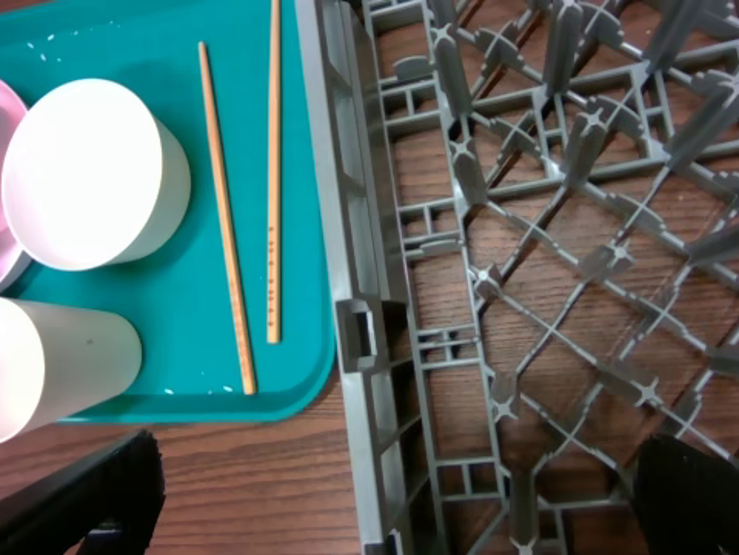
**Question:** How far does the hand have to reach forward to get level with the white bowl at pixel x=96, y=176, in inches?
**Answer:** about 10.5 inches

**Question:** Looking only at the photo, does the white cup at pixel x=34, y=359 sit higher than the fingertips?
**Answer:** yes

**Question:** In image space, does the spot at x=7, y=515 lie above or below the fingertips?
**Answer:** below

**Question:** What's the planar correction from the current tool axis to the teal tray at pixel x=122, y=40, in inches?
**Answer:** 8.1 inches left, then 3.0 inches up

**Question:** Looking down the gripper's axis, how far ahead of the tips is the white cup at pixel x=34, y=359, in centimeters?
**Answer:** about 14.2 centimeters

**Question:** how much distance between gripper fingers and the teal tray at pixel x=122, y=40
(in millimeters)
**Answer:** about 398 millimeters

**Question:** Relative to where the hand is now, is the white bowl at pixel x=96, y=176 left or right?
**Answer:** left

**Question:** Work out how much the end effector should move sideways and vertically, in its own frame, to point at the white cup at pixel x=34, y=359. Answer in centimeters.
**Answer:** 18.9 centimeters left, then 7.5 centimeters down

